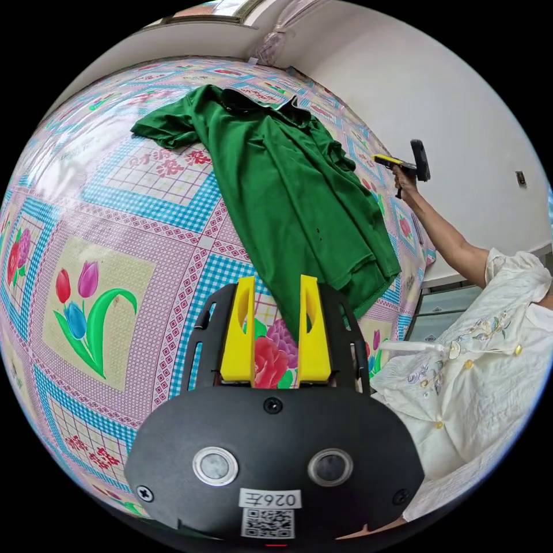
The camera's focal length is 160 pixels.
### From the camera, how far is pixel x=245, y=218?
Around 0.231 metres.

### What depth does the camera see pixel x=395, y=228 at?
Around 0.530 metres.

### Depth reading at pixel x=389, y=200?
Around 0.575 metres.

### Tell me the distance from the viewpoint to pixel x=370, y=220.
Around 0.398 metres.

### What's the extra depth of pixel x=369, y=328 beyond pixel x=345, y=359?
Around 0.268 metres.

